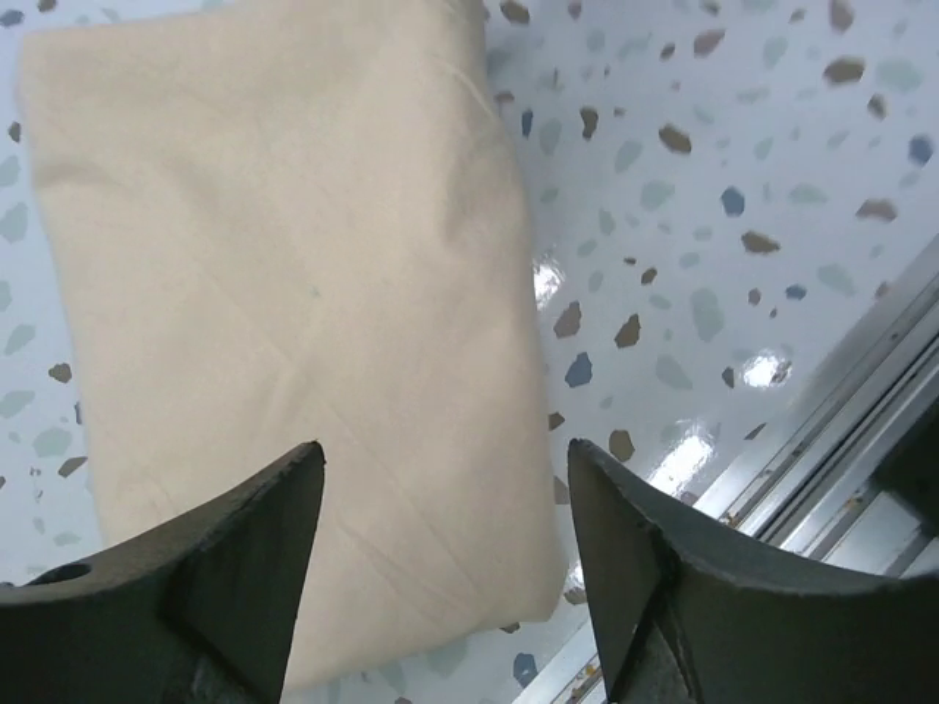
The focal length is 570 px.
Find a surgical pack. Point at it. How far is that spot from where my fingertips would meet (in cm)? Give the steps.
Where the fingertips would meet: pixel (447, 451), depth ≈ 14.8 cm
Surgical pack: pixel (280, 264), depth ≈ 24.1 cm
Ahead = object depth - fingertip depth = 24.1 - 14.8 = 9.3 cm
Right of the fingertips ≈ -7.5 cm
Down from the fingertips ≈ -6.3 cm
Distance = √(ahead² + right² + down²) = √(9.3² + (-7.5)² + (-6.3)²) = 13.5 cm
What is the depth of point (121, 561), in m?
0.077
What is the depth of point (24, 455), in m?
0.307
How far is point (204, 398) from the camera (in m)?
0.236
